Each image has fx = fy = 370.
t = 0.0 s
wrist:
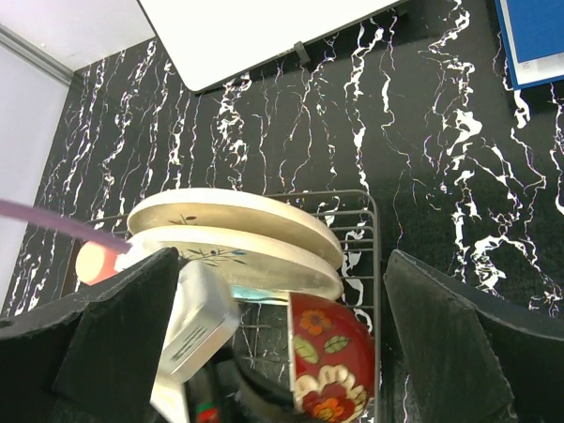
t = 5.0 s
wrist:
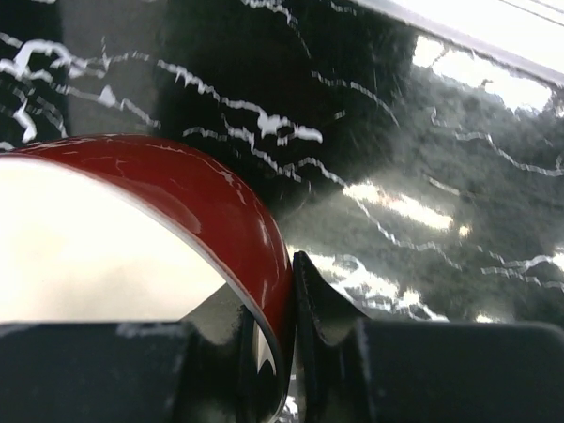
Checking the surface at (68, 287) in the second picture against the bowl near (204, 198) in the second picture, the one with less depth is the bowl near (204, 198) in the second picture.
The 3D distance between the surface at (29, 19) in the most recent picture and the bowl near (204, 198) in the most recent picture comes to 118 millimeters.
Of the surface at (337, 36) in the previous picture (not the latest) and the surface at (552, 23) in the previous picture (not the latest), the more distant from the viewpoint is the surface at (337, 36) in the previous picture (not the latest).
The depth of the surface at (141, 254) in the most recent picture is 152 millimeters.
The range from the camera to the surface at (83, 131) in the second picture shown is 168 millimeters.
